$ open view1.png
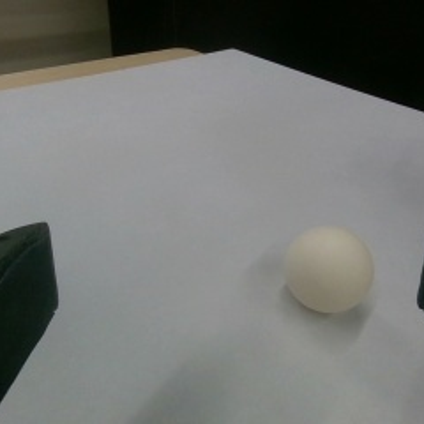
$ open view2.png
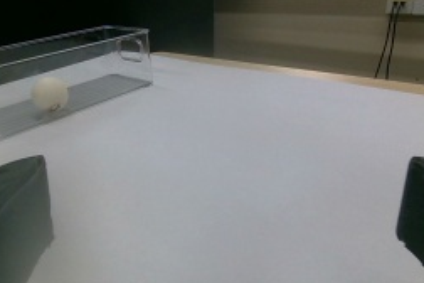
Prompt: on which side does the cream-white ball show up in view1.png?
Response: Right.

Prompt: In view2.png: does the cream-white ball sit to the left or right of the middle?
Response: Left.

